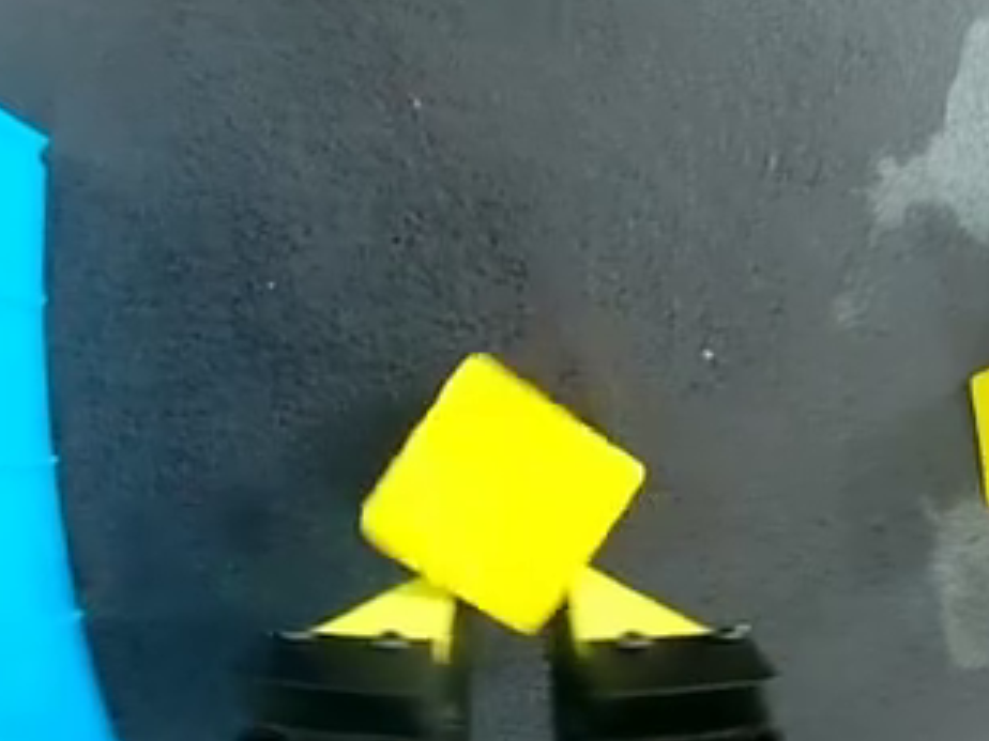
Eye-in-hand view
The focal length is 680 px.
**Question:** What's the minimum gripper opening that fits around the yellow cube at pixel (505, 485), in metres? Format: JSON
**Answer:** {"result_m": 0.035}

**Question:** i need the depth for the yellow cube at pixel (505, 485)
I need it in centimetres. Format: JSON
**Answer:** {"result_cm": 10.1}

